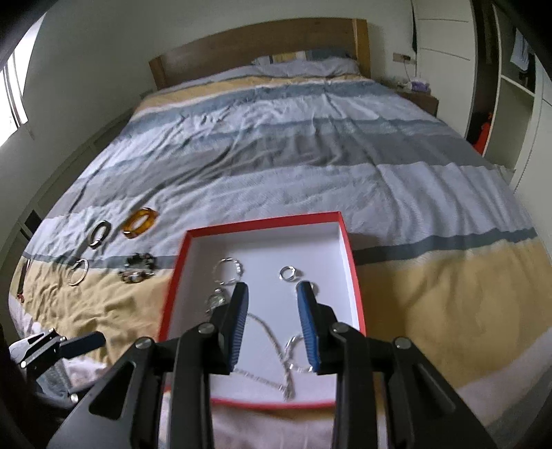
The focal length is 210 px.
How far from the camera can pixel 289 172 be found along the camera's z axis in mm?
367

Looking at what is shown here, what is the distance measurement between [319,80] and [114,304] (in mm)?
1352

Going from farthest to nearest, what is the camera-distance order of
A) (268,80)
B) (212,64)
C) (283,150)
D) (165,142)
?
(212,64) > (268,80) > (165,142) > (283,150)

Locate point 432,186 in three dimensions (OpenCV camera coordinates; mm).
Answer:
(273, -79, 281)

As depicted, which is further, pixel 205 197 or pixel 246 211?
pixel 205 197

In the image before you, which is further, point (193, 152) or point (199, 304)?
point (193, 152)

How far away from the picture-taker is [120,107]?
1.43 meters

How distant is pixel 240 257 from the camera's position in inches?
10.82

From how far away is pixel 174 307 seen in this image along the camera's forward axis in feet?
0.72

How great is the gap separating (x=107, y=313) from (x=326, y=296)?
30.6 centimetres

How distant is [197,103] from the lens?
983mm

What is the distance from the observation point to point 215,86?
110.9cm

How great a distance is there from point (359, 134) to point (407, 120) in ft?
0.74

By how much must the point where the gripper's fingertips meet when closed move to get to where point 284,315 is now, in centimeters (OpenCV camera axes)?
(1.1, 5.3, 8.8)

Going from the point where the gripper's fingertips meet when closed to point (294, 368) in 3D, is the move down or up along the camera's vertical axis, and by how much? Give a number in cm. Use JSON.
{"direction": "down", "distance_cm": 9.7}

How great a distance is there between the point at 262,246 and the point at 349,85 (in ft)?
3.34

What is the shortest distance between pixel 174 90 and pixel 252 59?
2.105ft

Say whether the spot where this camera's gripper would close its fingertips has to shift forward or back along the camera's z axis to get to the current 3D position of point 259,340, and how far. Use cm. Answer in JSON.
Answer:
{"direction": "forward", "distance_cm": 7.4}

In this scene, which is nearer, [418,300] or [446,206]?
[418,300]

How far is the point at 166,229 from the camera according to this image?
33.2 centimetres

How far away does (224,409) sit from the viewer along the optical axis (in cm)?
15.1

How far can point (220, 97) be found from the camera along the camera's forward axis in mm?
956

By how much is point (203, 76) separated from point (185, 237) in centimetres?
175.7

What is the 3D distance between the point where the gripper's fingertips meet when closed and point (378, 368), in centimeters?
8.1

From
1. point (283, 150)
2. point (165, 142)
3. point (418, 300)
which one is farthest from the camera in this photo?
point (165, 142)

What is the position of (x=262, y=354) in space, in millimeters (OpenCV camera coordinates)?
(-11, 125, 193)

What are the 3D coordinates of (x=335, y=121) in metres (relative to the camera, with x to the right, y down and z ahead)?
(0.171, -0.305, 0.507)
